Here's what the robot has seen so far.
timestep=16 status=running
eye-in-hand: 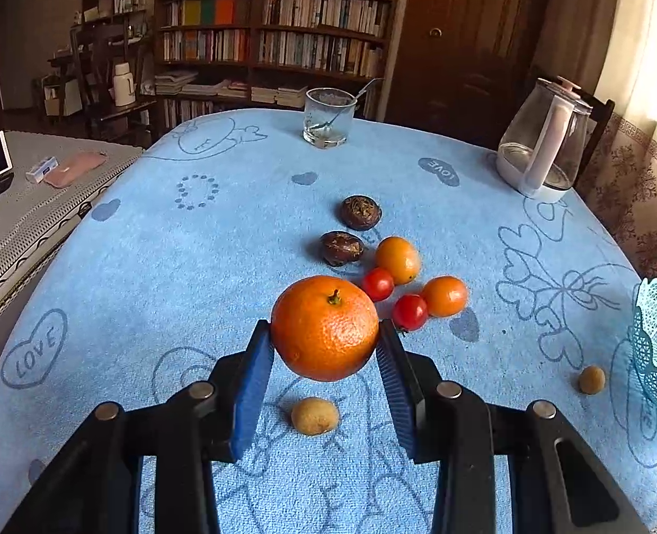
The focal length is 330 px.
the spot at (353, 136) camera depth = 0.489 metres
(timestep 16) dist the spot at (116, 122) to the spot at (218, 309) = 1.930 metres
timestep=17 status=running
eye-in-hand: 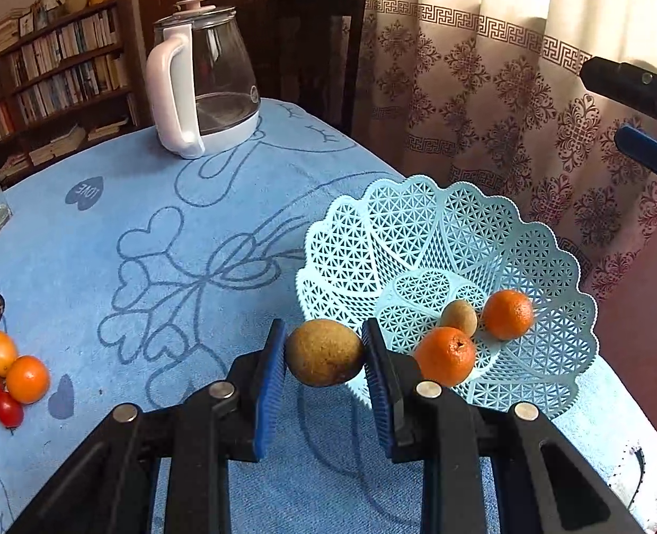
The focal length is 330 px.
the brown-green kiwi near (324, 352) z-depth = 0.102 metres
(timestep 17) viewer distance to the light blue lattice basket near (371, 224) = 0.255 metres
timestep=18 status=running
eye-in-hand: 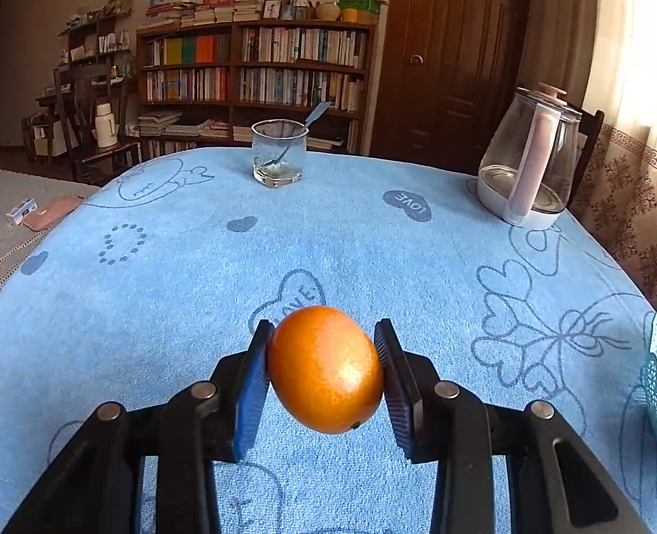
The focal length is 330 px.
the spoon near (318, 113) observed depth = 0.355 metres
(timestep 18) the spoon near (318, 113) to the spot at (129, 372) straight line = 0.330 metres
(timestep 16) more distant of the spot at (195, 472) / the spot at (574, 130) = the spot at (574, 130)
